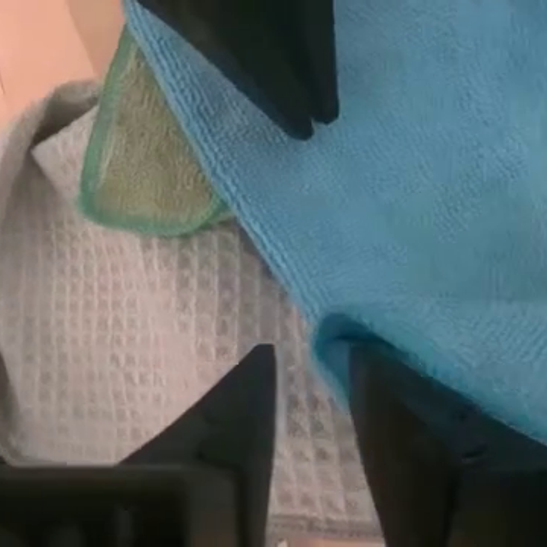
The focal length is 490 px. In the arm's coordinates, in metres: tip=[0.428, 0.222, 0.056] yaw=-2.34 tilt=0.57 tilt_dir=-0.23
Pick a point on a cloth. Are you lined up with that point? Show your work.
Cloth: at (497, 225)
Spot straight below the gripper: (331, 355)
Offset right in the picture ≈ 0.044 m
Offset up in the picture ≈ 0.036 m
Picture right, in the arm's axes = (cos(yaw), sin(yaw)) = (cos(-2.34), sin(-2.34)) = (-0.696, -0.718)
Picture up, in the arm's axes = (-sin(yaw), cos(yaw)) = (0.718, -0.696)
Move = offset right * picture right + offset up * picture up = 0.044 * (-0.696, -0.718) + 0.036 * (0.718, -0.696) = (-0.005, -0.057) m
Goal = tip + move = (0.428, 0.222) + (-0.005, -0.057) = (0.423, 0.165) m
Distance to move = sqrt((-0.005)^2 + (-0.057)^2) = 0.057 m
Lined up (within 0.02 m)? 0.057 >= 0.02, so no
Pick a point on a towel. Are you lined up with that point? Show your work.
Towel: at (149, 196)
Spot straight below the gripper: (331, 355)
Offset right in the picture ≈ -0.062 m
Offset up in the picture ≈ 0.051 m
Picture right, in the arm's axes = (cos(yaw), sin(yaw)) = (cos(-2.34), sin(-2.34)) = (-0.696, -0.718)
Picture up, in the arm's axes = (-sin(yaw), cos(yaw)) = (0.718, -0.696)
Move = offset right * picture right + offset up * picture up = -0.062 * (-0.696, -0.718) + 0.051 * (0.718, -0.696) = (0.080, 0.009) m
Goal = tip + move = (0.428, 0.222) + (0.080, 0.009) = (0.508, 0.231) m
Distance to move = sqrt(0.080^2 + 0.009^2) = 0.081 m
Lined up (within 0.02 m)? 0.081 >= 0.02, so no
